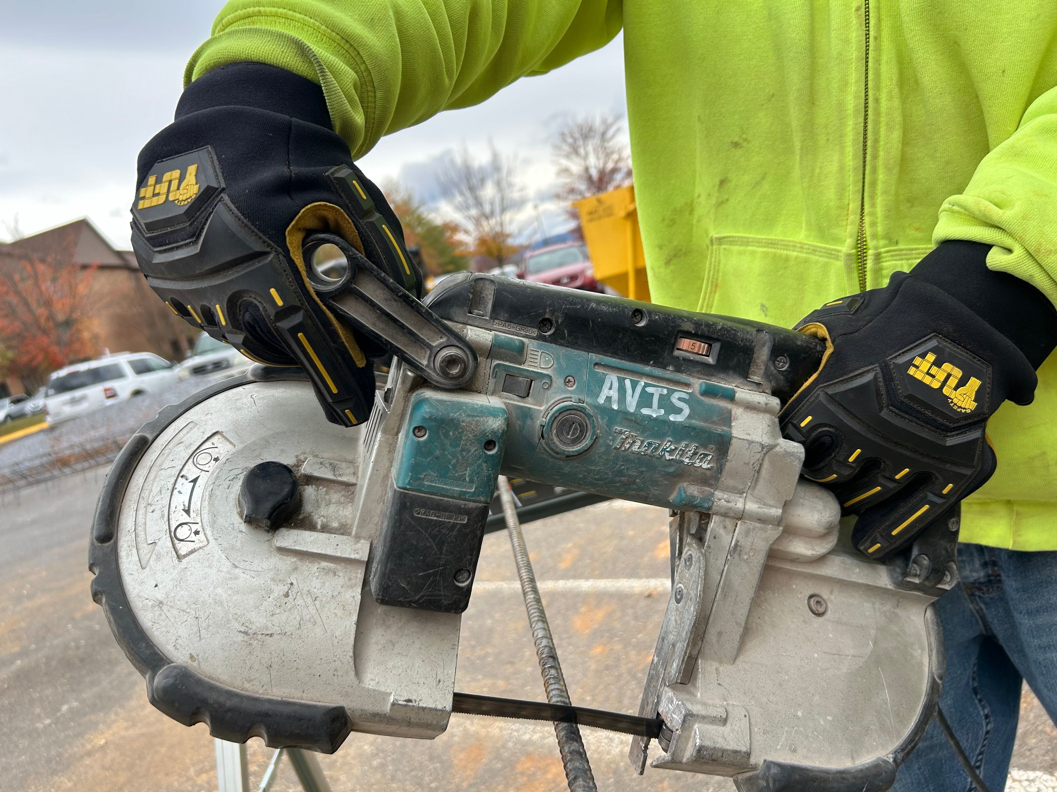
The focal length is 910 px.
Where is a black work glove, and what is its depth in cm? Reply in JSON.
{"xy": [262, 225], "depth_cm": 46.5}
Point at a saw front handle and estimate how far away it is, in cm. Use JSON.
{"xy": [387, 312], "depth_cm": 49.2}
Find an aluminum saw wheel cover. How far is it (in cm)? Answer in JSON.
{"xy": [259, 583], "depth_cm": 50.2}
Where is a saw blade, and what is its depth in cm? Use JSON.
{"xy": [555, 713], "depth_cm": 57.7}
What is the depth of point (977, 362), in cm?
50.8
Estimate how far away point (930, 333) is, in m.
0.513
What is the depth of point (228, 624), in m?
0.492
